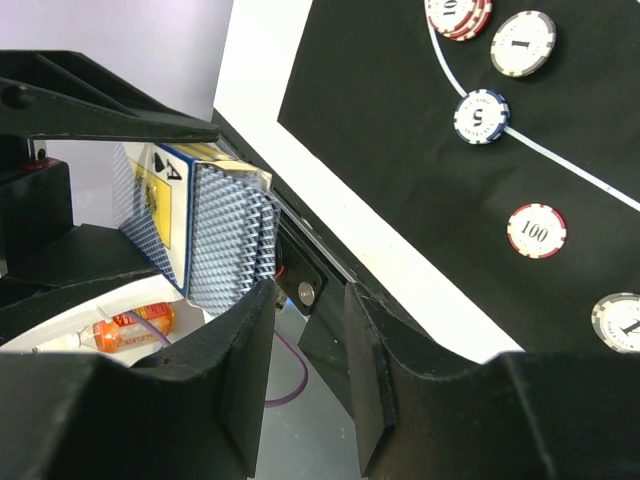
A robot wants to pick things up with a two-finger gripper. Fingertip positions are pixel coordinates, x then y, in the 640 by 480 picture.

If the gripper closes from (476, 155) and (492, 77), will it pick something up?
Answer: Yes

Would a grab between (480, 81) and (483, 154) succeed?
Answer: Yes

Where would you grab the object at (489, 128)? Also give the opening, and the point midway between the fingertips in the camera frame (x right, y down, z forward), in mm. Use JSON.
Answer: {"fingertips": [[473, 157], [493, 75]], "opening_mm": 61, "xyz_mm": [128, -93, 301]}

